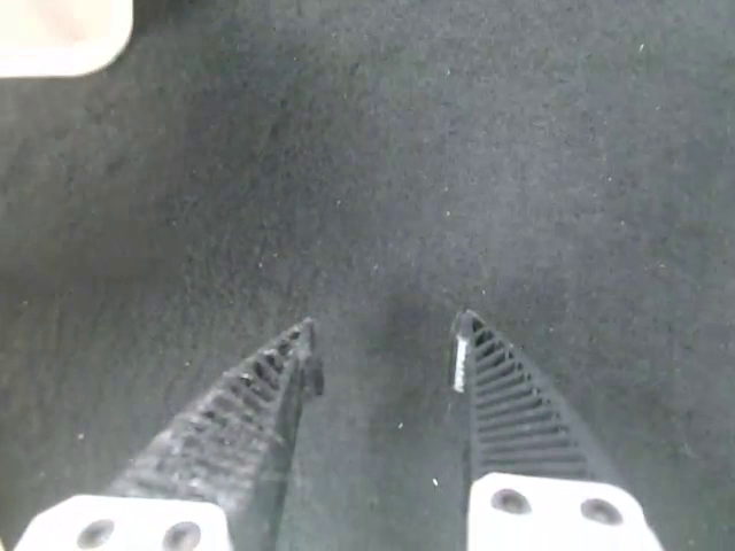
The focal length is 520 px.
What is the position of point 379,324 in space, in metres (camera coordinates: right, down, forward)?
(0.000, 0.015, 0.156)

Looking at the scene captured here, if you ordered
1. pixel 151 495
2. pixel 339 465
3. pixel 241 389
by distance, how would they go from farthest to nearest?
1. pixel 339 465
2. pixel 241 389
3. pixel 151 495

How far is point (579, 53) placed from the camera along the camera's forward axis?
168mm

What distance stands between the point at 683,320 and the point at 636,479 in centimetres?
4.9

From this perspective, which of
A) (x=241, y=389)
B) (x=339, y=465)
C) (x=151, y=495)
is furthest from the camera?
(x=339, y=465)

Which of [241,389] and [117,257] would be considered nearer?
[241,389]

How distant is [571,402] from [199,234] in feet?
0.404

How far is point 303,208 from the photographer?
6.31 inches

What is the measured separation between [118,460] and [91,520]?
0.087 m

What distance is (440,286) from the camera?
15.8 cm

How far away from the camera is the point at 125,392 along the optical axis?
153mm

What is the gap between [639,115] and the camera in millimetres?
165

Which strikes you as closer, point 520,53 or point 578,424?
point 578,424

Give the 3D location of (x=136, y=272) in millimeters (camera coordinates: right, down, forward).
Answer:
(-74, -1, 157)

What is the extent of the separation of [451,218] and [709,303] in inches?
3.25

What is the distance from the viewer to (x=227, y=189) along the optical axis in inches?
6.32

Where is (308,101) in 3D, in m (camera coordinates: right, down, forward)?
(-0.023, -0.055, 0.164)

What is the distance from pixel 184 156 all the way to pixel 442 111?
0.082 metres

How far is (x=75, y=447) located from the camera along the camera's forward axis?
5.94 inches

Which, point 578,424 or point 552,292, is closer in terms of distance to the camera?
point 578,424

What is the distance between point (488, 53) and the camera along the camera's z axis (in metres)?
0.167

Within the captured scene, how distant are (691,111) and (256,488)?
16.9cm

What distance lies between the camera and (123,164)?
161 mm
